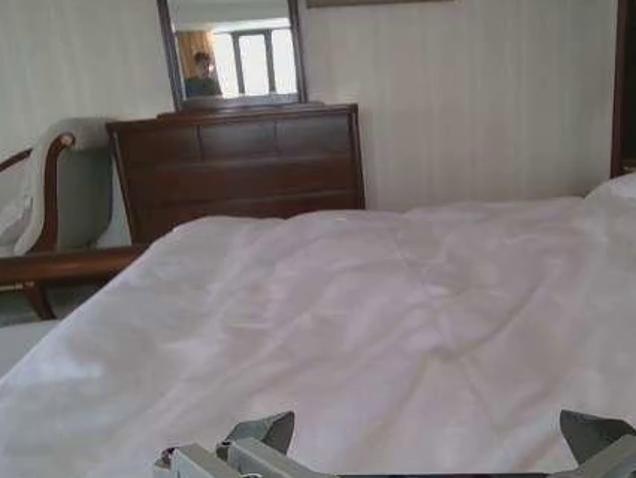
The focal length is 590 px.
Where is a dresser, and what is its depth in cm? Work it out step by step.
Location: (282, 162)
Edge pixels: (121, 184), (359, 147)
Size in pixels = sqrt((359 - 121)^2 + (184 - 147)^2) = 241 px
Physical size ≈ 114.0 cm
Distance from the camera = focal length * physical size / size in pixels = 590 * 114.0 / 241 = 279.1 cm
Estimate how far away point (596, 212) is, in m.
1.263
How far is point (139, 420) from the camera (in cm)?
51.6
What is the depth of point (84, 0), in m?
2.940
